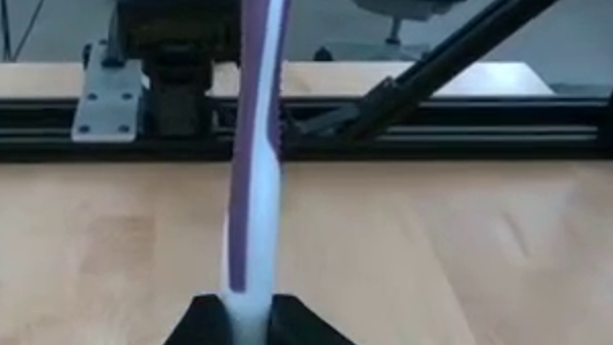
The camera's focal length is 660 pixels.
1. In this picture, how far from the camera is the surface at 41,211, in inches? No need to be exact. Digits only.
17
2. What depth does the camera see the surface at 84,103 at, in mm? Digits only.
525
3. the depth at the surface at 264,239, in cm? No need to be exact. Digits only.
10
